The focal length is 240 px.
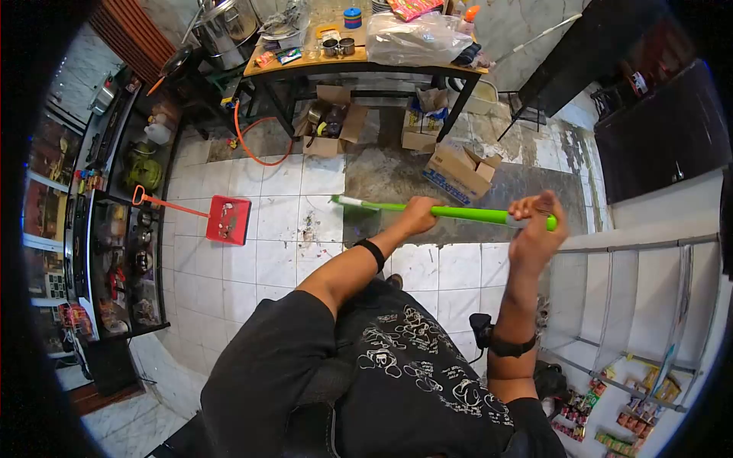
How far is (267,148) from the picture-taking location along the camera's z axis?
1.48 metres

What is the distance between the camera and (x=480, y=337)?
370mm

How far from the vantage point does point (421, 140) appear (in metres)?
1.38

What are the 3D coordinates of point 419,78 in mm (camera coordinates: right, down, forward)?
(327, -1259, 1744)

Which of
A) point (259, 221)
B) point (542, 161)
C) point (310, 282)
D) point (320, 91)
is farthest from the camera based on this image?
point (542, 161)

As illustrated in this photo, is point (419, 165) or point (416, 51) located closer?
point (416, 51)

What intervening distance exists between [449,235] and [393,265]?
0.41 meters

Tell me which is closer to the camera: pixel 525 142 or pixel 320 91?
pixel 320 91

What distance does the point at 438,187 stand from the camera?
1480 mm

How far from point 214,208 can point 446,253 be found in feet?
5.33

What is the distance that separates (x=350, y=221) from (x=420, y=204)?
3.169ft

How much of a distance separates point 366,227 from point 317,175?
472 mm

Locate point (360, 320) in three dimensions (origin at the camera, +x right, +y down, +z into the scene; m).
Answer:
(-0.040, 0.184, 0.412)

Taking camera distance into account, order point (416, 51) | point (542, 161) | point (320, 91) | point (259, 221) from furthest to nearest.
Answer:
point (542, 161), point (259, 221), point (320, 91), point (416, 51)

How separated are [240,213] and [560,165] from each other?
261.0 cm

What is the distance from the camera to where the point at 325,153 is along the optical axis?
4.810ft

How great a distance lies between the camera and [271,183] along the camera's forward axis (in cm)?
145.6

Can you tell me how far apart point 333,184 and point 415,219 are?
104.9 cm

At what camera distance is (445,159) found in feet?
3.97

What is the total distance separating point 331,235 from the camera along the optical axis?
142.3cm

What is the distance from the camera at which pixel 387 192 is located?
4.791ft

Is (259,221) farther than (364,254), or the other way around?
(259,221)

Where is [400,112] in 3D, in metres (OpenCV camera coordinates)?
(0.136, -0.812, 1.595)
